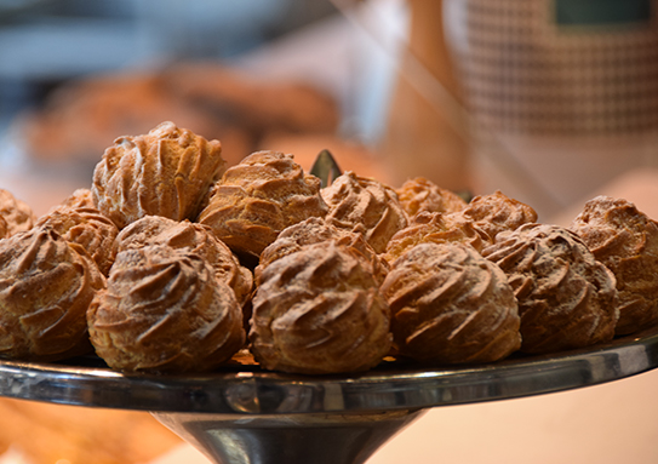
Operator: How far should the jaws open to grab the golden brown pastry at column 165, row 314, in cm? Number only.
Robot: 6.3
Operator: Depth to the golden brown pastry at column 165, row 314, please. [cm] Number only.
Robot: 48.5
